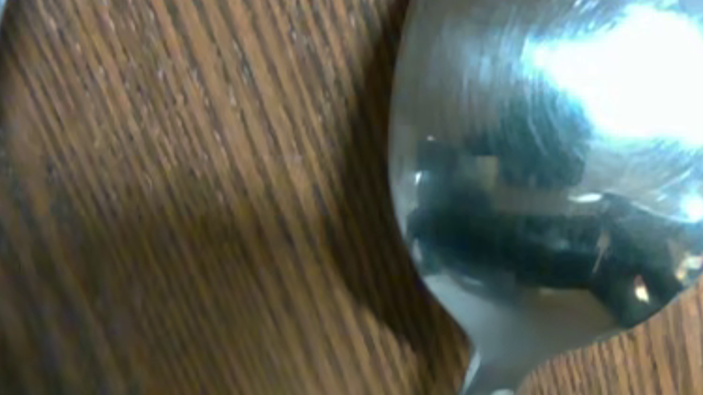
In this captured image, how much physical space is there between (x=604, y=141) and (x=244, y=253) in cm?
5.0

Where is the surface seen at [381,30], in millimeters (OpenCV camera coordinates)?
(4, -21, 78)

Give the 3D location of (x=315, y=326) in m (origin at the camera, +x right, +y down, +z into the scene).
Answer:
(-0.005, 0.019, 0.089)

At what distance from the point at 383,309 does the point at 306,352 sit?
1.3 cm

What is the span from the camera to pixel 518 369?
7.2cm

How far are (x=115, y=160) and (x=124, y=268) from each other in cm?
1.5

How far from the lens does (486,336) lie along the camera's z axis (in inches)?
2.77

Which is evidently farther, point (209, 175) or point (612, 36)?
point (209, 175)

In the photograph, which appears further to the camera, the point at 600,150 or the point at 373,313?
the point at 373,313

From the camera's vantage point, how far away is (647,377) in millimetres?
84

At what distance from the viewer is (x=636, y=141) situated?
6.2cm

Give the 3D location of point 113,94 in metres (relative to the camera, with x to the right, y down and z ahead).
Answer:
(-0.030, -0.013, 0.084)

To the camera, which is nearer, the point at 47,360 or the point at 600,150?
the point at 600,150

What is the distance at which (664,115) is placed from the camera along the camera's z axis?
0.202 ft

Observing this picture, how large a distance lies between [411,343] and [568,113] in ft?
0.14

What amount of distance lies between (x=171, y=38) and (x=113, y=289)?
0.04 meters

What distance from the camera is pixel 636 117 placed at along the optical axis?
0.06 metres

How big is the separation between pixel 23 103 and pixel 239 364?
0.04 m

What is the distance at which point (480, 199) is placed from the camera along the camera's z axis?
66mm

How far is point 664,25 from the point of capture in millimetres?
60

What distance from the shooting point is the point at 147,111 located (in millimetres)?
84
